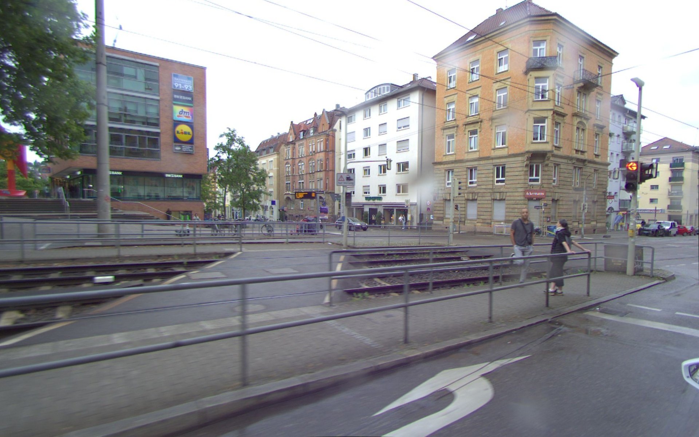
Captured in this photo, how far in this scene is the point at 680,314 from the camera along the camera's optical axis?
20.0 feet

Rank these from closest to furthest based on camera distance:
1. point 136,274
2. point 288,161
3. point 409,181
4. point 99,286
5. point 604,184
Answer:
point 99,286
point 136,274
point 409,181
point 604,184
point 288,161

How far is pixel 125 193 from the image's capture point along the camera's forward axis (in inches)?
1473

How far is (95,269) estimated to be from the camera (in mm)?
8835

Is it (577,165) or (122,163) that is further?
(577,165)

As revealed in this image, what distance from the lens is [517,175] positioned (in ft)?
113

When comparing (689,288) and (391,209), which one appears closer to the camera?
(689,288)

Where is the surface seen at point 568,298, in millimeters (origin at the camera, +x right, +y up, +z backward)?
(4218, -1446, -7004)

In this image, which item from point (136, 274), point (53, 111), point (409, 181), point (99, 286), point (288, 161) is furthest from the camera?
point (288, 161)

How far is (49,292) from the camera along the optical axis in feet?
21.3

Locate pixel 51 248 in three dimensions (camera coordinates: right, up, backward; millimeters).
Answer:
(-8953, -771, -10665)

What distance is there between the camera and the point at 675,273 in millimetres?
10699

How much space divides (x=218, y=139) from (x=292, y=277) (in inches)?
1750

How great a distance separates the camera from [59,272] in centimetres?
838

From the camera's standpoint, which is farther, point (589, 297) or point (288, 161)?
point (288, 161)

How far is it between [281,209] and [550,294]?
7460 cm

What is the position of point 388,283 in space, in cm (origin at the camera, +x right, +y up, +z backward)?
(83, -137, -815)

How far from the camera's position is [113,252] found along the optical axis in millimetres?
10048

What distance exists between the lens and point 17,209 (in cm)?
2447

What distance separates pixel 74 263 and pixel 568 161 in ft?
133

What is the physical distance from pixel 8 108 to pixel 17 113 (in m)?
0.33

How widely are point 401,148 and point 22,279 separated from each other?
143 ft

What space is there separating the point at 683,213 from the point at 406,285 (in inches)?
3631
